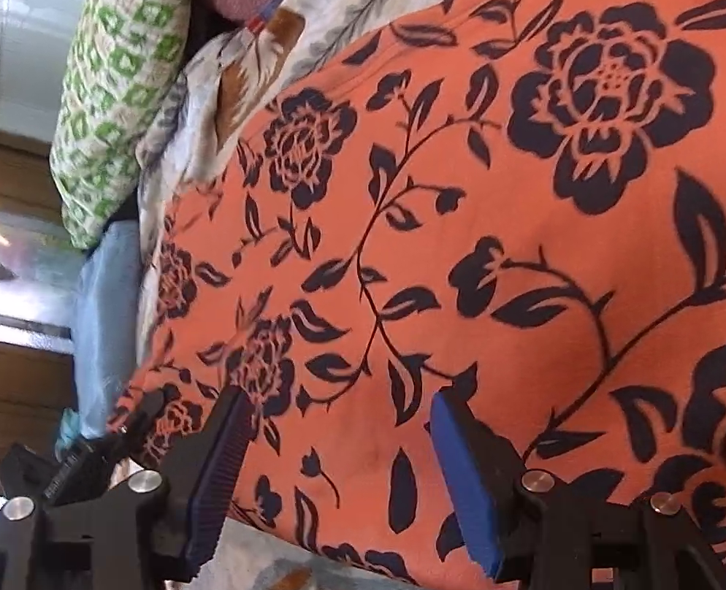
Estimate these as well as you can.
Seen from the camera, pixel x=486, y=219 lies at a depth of 15 cm.
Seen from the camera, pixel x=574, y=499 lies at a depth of 7 cm.
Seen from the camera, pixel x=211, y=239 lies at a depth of 31 cm.
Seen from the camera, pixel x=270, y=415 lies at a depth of 22 cm.
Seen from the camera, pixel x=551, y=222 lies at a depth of 13 cm.
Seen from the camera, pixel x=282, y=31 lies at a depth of 37 cm.
